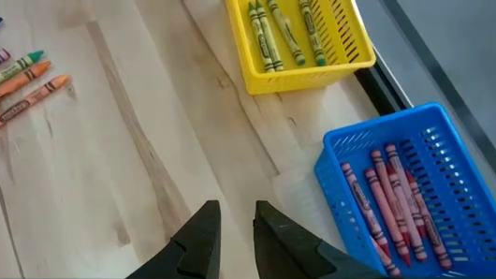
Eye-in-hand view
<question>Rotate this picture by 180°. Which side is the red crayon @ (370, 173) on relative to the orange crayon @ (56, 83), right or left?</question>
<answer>left</answer>
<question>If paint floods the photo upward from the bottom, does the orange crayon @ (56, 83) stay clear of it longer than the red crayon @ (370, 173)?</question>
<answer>yes</answer>
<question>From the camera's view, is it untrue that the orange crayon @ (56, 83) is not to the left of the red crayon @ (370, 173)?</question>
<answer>yes</answer>
